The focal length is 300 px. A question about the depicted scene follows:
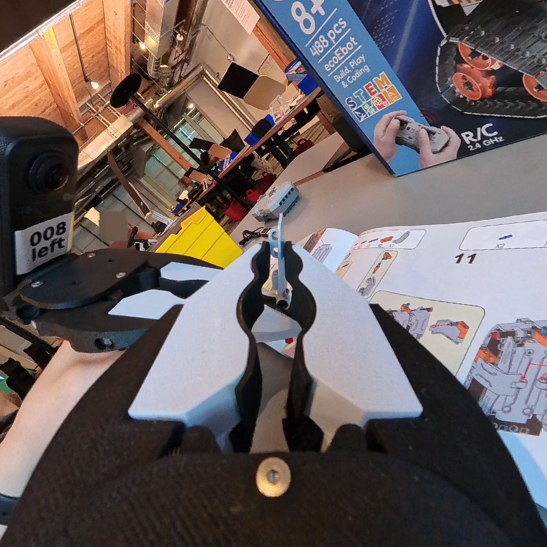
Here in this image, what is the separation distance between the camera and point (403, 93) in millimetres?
215

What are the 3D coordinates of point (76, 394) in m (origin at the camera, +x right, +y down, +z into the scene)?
(-0.107, 0.065, 0.163)

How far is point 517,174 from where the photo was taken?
179mm

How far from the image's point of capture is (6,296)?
0.164 m

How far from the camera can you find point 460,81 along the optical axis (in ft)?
0.609

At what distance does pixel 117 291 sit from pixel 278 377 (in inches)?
4.85

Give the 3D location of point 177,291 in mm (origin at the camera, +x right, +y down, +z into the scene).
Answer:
(-60, 11, 186)

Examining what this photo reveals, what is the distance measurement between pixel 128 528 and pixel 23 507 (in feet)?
0.070

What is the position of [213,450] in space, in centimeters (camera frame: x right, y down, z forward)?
(-1.2, 3.4, 5.7)

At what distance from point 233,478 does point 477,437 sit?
0.049 m

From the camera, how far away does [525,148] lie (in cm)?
18.7

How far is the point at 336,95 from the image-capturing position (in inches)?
9.92

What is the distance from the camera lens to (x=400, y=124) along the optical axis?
0.238 meters

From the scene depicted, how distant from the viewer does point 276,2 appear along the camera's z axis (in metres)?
0.217

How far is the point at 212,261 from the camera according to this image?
0.495 m
